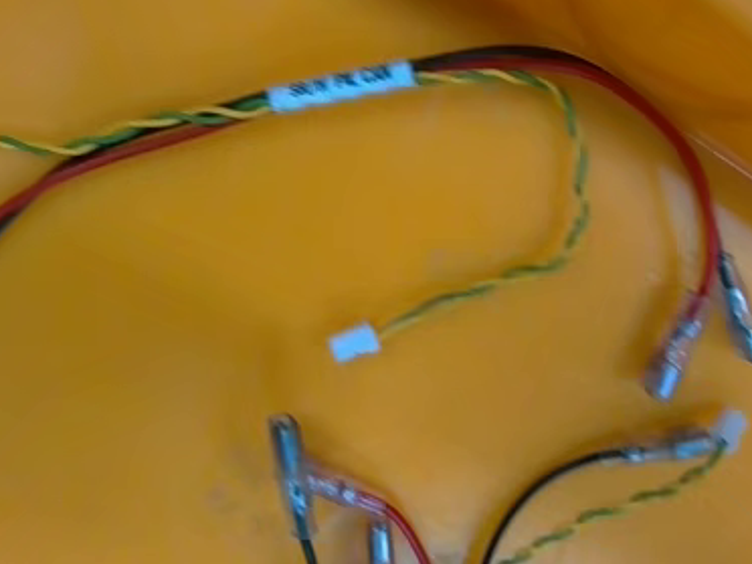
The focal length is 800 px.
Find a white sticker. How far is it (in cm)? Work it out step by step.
Position in the image: (379, 79)
Edge pixels: (270, 101), (413, 72)
Span in the image = √((413 - 270)² + (101 - 72)²) = 146 px
True span ≈ 2.4 cm
Distance from the camera = focal length × true span / span in the image = 800 × 2.4 / 146 = 13.2 cm
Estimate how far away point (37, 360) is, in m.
0.148
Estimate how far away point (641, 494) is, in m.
0.167
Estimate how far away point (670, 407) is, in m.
0.162
